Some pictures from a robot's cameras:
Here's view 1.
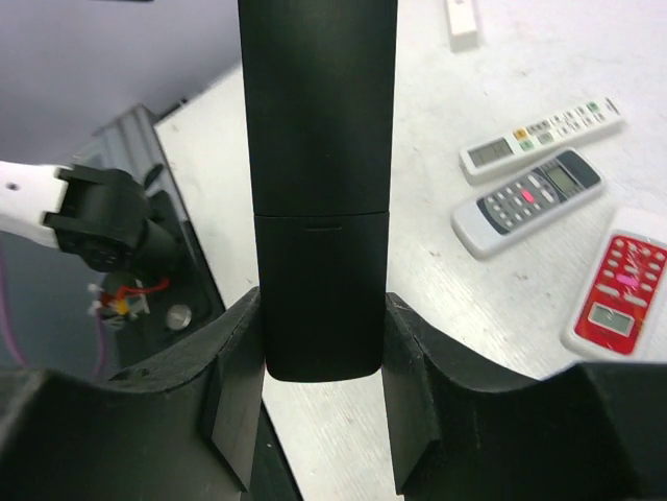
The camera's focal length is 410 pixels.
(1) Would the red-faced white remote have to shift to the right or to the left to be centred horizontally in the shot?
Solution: Left
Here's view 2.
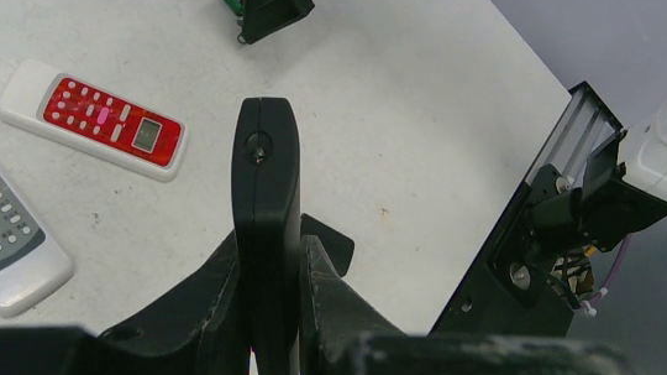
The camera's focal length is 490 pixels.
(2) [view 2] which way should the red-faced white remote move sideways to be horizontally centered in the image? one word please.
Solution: Right
